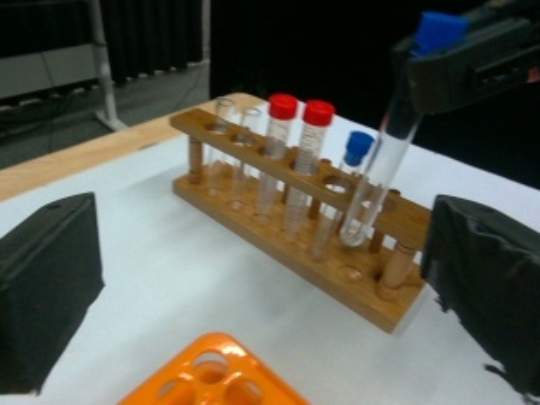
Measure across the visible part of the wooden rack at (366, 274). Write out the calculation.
Real span ≈ 9.2 cm
Opposite edges: (265, 251), (324, 160)
Span in the image = sqrt((324 - 265)^2 + (251 - 160)^2) = 108 px
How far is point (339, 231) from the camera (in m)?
0.326
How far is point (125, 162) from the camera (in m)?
0.437
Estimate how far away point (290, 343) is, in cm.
25.6
